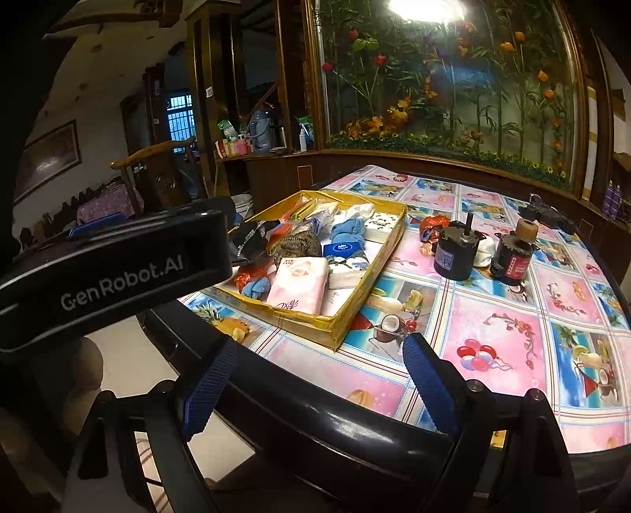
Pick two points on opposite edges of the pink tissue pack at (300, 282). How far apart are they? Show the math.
Physical size ≈ 5.5 cm
Edges: (275, 277), (325, 287)
Size in pixels = sqrt((325 - 275)^2 + (287 - 277)^2) = 51 px
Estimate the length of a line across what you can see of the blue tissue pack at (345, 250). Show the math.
Physical size ≈ 5.0 cm
Edges: (322, 250), (361, 250)
Size in pixels = 361 - 322 = 39 px
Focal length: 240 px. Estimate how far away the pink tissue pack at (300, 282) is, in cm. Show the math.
Depth = focal length * physical size / size in pixels = 240 * 5.5 / 51 = 25.9 cm
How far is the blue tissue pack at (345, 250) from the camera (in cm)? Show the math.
Depth = focal length * physical size / size in pixels = 240 * 5.0 / 39 = 30.8 cm
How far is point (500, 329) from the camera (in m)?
0.208
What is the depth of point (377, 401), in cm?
16.8
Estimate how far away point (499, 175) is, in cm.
102.0
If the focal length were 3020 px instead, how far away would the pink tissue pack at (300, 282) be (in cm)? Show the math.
Depth = focal length * physical size / size in pixels = 3020 * 5.5 / 51 = 325.7 cm
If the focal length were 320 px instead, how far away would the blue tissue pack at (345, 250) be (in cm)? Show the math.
Depth = focal length * physical size / size in pixels = 320 * 5.0 / 39 = 41.0 cm
